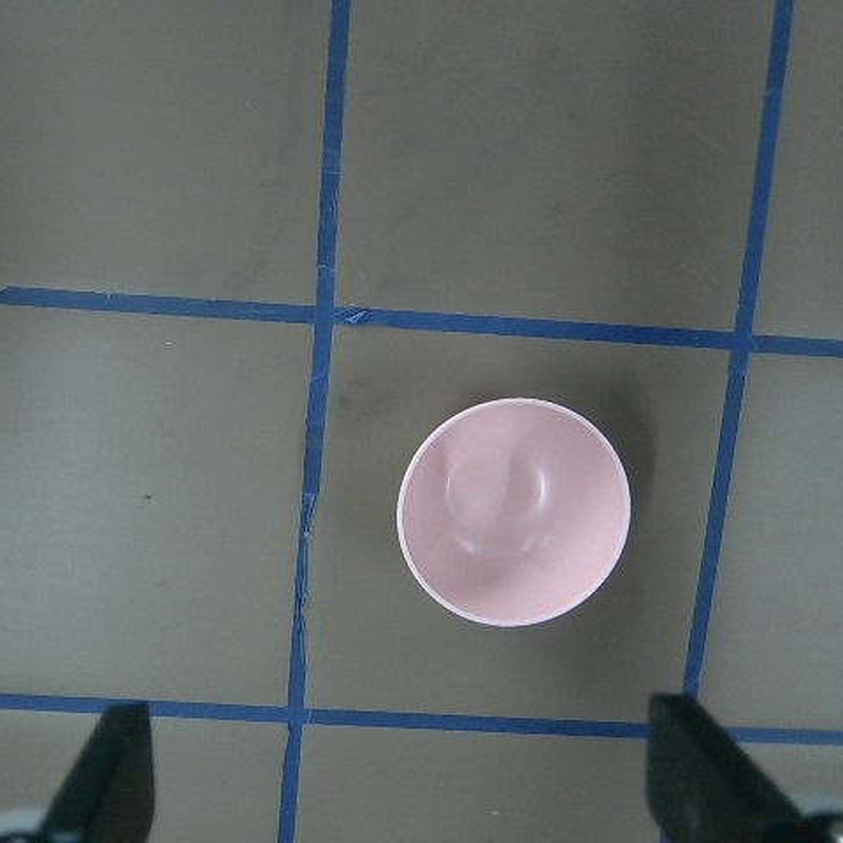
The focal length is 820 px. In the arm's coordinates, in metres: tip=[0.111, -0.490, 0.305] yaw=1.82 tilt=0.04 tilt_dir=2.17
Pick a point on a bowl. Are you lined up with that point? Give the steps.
Bowl: at (515, 492)
Spot straight below the gripper: (341, 477)
Offset right in the image ≈ 0.100 m
Offset up in the image ≈ -0.012 m
Image right, in the arm's axes = (cos(yaw), sin(yaw)) = (cos(1.82), sin(1.82)) = (-0.247, 0.969)
Image up, in the arm's axes = (-sin(yaw), cos(yaw)) = (-0.969, -0.247)
Move = offset right × image right + offset up × image up = 0.100 × (-0.247, 0.969) + (-0.012) × (-0.969, -0.247) = (-0.013, 0.100) m
New position = tip + move = (0.111, -0.490) + (-0.013, 0.100) = (0.098, -0.390) m
Length of the move = √((-0.013)² + 0.100²) = 0.101 m
Lined up (within 0.02 m)? 0.101 ≥ 0.02, so no
